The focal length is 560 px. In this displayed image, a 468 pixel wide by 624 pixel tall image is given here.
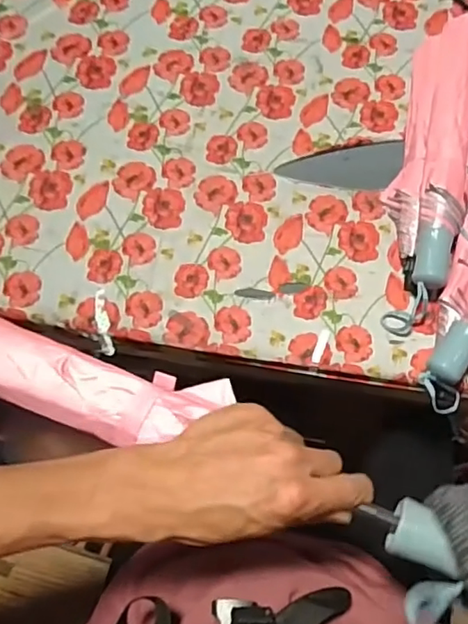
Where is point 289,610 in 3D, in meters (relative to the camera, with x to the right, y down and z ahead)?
(0.046, 0.231, 0.428)

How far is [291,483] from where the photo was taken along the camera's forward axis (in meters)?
0.342

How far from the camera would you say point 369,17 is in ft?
2.522

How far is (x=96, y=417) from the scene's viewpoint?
1.346ft

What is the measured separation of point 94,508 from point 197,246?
37.9cm

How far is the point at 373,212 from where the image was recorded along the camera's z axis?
2.142ft

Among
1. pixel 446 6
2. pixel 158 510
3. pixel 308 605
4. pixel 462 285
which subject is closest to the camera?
pixel 158 510

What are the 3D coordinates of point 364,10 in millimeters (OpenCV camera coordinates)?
(190, -424, 773)

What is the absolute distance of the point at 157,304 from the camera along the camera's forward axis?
65.2 cm

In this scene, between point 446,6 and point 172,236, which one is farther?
point 446,6

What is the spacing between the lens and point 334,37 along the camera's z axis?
2.502 ft

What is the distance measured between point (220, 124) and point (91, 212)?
0.632 ft

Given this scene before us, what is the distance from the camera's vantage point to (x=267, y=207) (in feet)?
2.223

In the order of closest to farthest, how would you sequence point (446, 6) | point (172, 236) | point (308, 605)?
point (308, 605)
point (172, 236)
point (446, 6)

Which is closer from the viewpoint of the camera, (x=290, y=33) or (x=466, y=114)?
(x=466, y=114)

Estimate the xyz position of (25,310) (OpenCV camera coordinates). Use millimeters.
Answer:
(-216, 0, 671)

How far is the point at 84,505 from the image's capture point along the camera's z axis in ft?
1.123

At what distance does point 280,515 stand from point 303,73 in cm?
60.3

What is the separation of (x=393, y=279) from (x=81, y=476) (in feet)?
1.320

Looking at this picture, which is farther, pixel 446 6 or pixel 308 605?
pixel 446 6

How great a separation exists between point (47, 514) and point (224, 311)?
33.4 centimetres

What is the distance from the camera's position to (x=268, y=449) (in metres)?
0.353

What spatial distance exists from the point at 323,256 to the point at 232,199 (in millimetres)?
133
